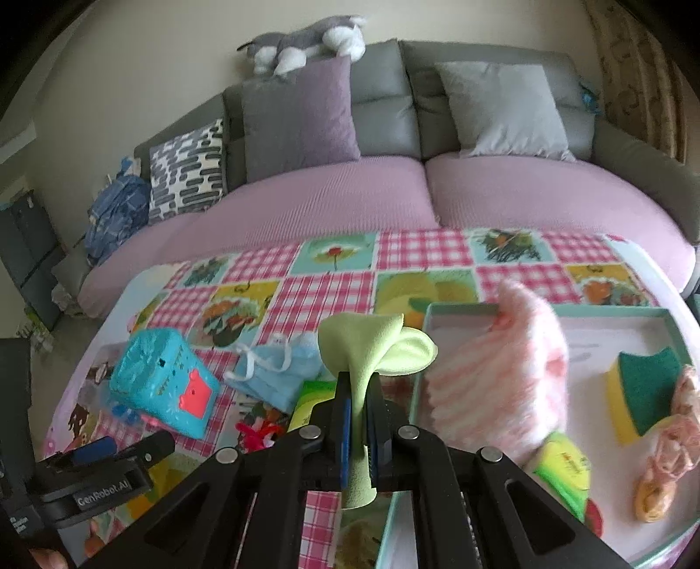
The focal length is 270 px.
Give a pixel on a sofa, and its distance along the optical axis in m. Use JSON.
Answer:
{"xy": [437, 197], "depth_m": 0.535}

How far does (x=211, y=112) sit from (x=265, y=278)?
3.727 feet

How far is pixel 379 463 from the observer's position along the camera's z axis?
6.7 cm

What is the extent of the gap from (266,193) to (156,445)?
0.702 metres

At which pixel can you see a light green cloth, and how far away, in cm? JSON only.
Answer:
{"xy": [367, 345], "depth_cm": 11.8}

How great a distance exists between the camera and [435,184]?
599 millimetres

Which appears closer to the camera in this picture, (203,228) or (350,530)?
(350,530)

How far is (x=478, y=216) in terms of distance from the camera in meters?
0.410

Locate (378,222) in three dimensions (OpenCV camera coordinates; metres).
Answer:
(0.040, -0.147, 0.440)

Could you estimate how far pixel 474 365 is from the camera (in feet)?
0.558

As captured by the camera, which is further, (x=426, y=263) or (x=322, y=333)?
(x=426, y=263)

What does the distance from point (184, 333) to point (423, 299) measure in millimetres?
310

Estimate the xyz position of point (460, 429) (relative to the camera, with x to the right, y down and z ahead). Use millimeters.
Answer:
(63, 72, 142)

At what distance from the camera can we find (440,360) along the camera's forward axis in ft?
0.644

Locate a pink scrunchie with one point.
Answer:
(669, 455)

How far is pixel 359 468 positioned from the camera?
99 millimetres

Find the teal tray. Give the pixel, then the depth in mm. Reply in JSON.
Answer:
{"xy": [455, 308], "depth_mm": 223}

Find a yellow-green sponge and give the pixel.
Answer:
(643, 394)

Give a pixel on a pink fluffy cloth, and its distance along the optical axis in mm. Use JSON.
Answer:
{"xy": [499, 372], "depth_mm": 139}

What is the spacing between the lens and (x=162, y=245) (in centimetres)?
69.6

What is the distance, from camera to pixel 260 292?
34.5 centimetres

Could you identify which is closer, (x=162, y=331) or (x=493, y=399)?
(x=493, y=399)

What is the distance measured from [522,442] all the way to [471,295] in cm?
18.1
